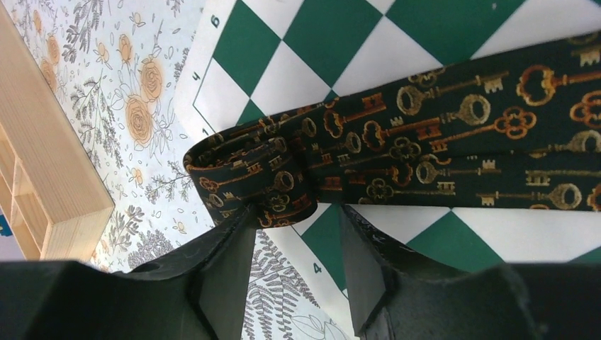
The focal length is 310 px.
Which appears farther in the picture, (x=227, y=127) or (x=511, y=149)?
(x=227, y=127)

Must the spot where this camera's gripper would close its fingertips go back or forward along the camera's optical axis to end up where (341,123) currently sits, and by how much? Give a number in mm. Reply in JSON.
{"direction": "back", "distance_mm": 18}

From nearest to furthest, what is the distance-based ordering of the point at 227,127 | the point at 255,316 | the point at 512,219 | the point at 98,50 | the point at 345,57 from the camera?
1. the point at 512,219
2. the point at 345,57
3. the point at 227,127
4. the point at 255,316
5. the point at 98,50

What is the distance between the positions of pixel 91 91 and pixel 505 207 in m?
0.335

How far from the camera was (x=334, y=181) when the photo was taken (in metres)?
0.145

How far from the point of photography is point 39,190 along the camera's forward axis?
10.79 inches

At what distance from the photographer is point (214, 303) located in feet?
0.225

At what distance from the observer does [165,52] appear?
8.17 inches

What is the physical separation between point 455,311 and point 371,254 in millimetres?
45

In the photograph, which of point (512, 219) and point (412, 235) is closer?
point (512, 219)

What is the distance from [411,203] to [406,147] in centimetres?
2.5

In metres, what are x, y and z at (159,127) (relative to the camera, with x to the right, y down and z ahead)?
(-0.109, -0.035, 0.232)

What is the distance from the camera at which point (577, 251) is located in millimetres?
103

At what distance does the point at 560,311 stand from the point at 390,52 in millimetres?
112

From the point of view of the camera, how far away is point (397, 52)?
12.2 centimetres

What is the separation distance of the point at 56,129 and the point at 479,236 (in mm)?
388

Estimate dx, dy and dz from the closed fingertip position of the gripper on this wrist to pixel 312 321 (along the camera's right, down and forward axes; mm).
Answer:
(9, 72, 36)

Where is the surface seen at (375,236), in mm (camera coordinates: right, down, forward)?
(24, 21, 101)

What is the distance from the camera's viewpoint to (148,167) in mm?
255

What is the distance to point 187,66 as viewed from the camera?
0.195 meters

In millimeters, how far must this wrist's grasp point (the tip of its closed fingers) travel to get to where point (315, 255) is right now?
36

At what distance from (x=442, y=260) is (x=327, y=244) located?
0.189ft

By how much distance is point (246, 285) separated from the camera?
0.339 ft

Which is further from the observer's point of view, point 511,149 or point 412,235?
point 412,235

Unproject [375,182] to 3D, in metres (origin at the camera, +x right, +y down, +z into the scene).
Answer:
(0.033, 0.004, 0.135)

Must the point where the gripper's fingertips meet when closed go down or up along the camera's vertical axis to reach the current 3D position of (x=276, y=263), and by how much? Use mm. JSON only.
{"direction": "down", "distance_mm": 39}

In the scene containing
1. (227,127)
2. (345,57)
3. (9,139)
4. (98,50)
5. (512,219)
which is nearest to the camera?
(512,219)
